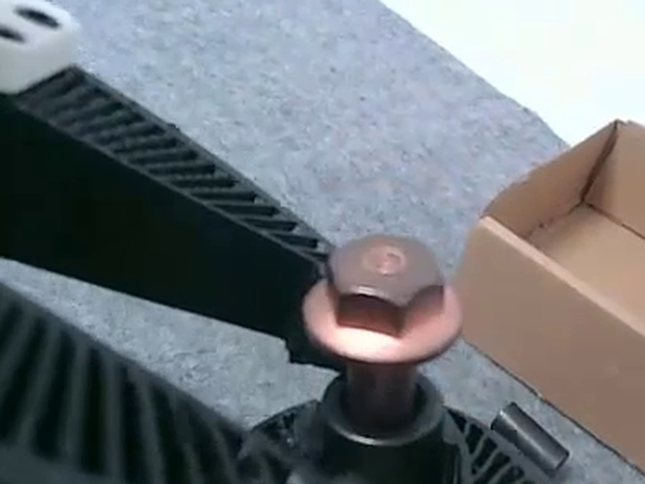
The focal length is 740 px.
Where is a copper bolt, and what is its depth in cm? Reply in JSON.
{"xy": [384, 310], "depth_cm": 9.3}
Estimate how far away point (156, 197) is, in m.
0.10
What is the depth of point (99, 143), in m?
0.10
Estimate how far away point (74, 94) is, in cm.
10.6
